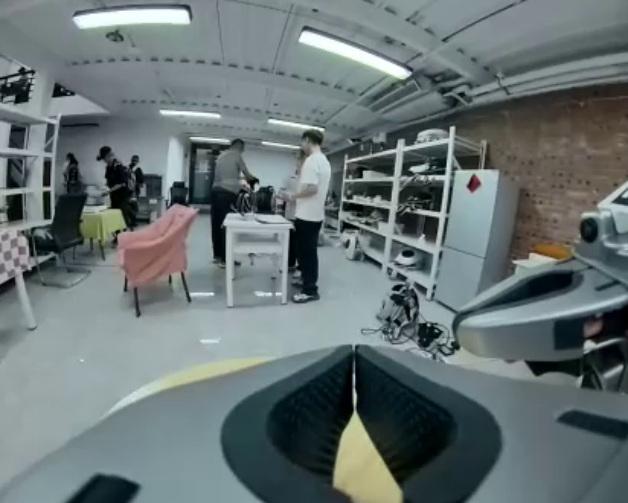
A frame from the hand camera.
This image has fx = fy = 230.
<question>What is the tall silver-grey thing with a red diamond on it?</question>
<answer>It is a refrigerator.</answer>
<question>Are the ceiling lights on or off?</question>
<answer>The ceiling lights are on.</answer>
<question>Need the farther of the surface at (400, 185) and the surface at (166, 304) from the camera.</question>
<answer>surface at (400, 185)</answer>
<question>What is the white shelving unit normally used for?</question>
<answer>Storing things</answer>
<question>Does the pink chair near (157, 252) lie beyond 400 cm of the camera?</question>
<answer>no</answer>
